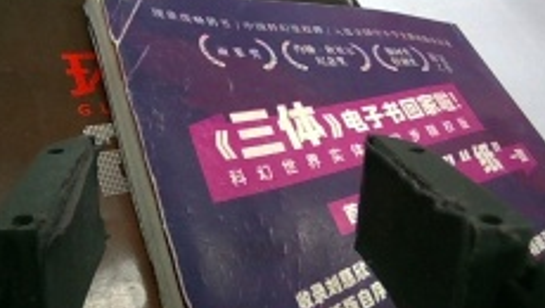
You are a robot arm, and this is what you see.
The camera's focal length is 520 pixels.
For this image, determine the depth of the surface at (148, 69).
approx. 14.5 cm
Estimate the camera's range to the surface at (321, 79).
approx. 18.4 cm
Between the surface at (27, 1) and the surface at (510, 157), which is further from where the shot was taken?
the surface at (510, 157)
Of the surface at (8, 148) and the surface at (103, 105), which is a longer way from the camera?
the surface at (103, 105)
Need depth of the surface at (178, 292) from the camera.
approx. 11.5 cm
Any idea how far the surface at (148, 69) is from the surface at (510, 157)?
approx. 14.6 cm
